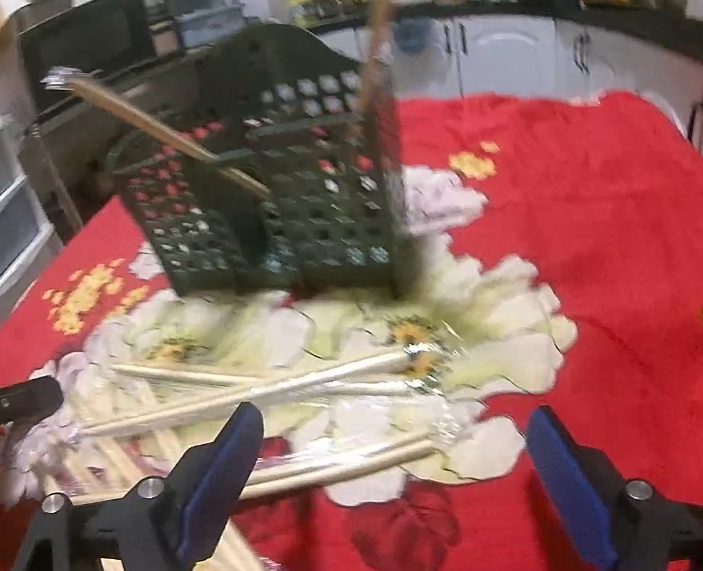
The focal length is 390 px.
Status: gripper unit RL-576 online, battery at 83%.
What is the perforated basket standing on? A flowered tablecloth
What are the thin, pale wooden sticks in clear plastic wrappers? They are wrapped chopsticks.
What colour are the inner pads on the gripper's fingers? Blue
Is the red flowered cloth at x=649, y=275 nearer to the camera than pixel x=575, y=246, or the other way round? The red flowered cloth at x=649, y=275 is the nearer one.
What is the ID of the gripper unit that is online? The gripper unit's ID is RL-576.
